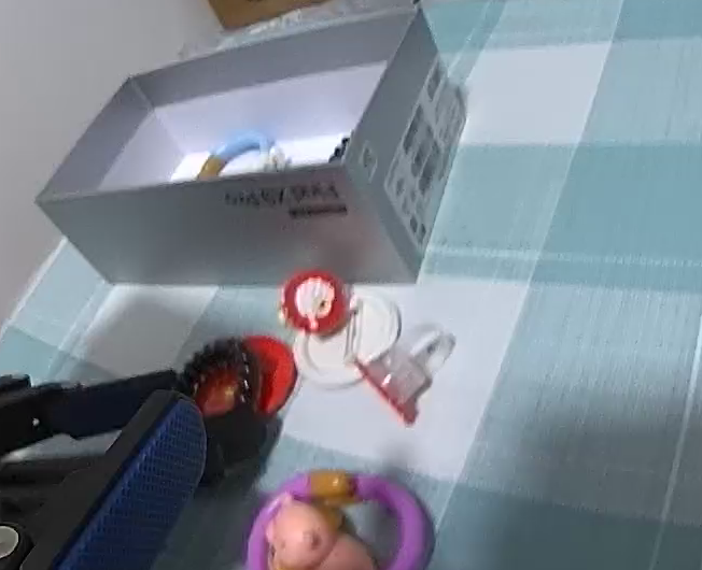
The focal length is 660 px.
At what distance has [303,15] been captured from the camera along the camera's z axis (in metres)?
1.16

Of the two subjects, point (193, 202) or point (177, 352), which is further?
point (177, 352)

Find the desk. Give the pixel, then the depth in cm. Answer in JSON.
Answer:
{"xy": [683, 212], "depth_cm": 21.0}

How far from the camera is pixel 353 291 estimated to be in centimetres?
25.6

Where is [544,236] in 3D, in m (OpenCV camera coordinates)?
(0.070, -0.017, 0.233)

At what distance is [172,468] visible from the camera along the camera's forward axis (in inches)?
4.01

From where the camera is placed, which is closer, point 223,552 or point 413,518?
point 413,518

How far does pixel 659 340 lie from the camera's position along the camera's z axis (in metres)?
0.19

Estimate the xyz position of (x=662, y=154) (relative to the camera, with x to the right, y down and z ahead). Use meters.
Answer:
(0.118, -0.049, 0.230)

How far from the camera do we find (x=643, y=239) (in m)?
0.21

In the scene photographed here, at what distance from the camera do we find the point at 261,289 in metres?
0.28

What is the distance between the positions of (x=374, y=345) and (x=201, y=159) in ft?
0.64

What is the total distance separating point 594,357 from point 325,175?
103 millimetres

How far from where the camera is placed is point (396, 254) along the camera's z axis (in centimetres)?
23.7

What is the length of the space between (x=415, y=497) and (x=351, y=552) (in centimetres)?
2.7

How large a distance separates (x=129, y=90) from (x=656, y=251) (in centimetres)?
28.4

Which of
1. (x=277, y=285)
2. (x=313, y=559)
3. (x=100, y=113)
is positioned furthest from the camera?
(x=100, y=113)

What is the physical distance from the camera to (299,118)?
329 mm
